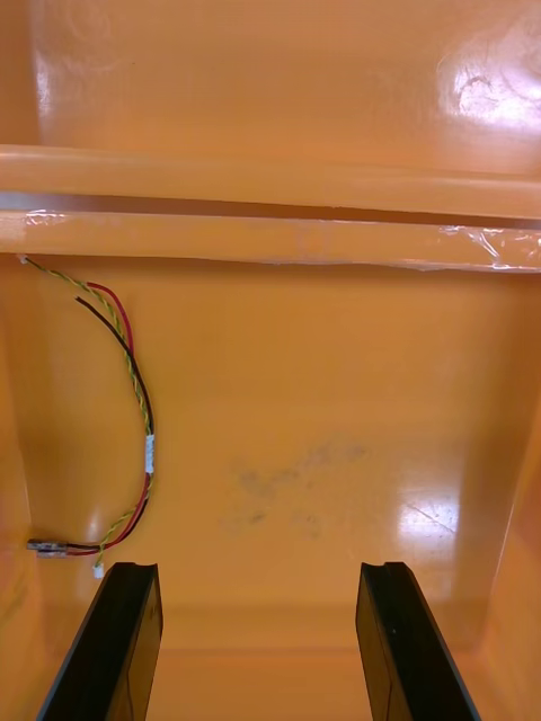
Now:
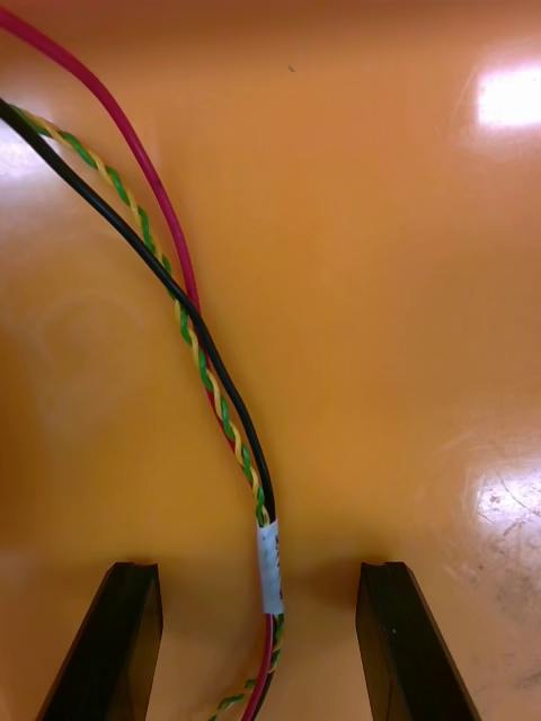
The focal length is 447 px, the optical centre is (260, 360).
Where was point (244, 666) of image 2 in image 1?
[135, 498]
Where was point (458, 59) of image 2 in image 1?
[224, 287]
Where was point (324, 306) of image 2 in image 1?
[177, 358]
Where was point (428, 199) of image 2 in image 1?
[214, 328]
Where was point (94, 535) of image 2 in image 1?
[81, 432]
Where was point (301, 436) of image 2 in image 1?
[166, 403]
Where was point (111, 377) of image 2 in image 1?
[97, 372]
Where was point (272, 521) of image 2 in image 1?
[151, 434]
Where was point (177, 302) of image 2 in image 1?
[125, 350]
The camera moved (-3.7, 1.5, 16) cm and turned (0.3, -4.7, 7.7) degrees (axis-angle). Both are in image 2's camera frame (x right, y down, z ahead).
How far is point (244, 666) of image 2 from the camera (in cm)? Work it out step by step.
In image 1: (135, 498)
Lens distortion: small
Without the rotation = (135, 498) rotated by (-0.3, 4.7, -7.7) degrees = (193, 511)
Parallax in y = 511 - 666 = -155 px
Pixels from centre = 511 - 360 = 151 px
Depth = (focal length * move down - pixels from centre * move ahead) / parallax = (447 * 1.5 - 151 * 16) / (-155) = (670.5 - 2416) / (-155) = -1745.5 / (-155) = 11.3 cm
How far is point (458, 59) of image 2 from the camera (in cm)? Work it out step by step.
In image 1: (224, 287)
Lens distortion: small
Without the rotation = (224, 287) rotated by (-0.3, 4.7, -7.7) degrees = (251, 293)
Parallax in y = 293 - 59 = 234 px
Pixels from centre = 293 - 360 = -67 px
Depth = (focal length * move down - pixels from centre * move ahead) / parallax = (447 * 1.5 - (-67) * 16) / 234 = (670.5 - (-1072)) / 234 = 1742.5 / 234 = 7.4 cm
